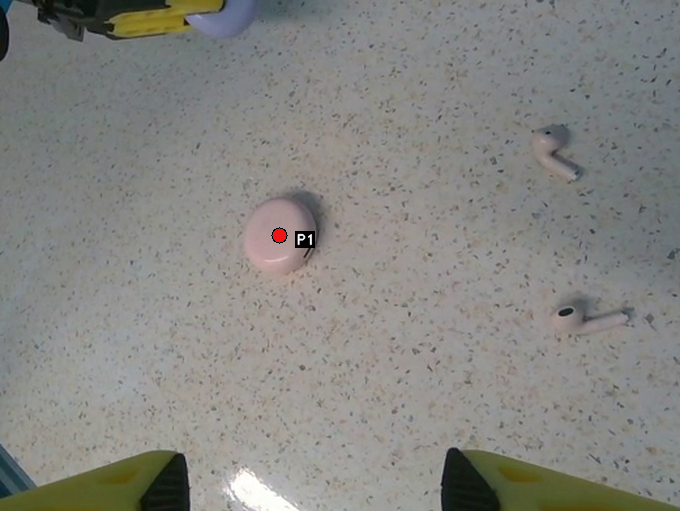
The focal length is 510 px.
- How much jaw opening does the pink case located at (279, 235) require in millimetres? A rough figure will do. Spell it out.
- forty-six millimetres
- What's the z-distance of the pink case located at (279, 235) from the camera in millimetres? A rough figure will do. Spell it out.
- three hundred sixteen millimetres
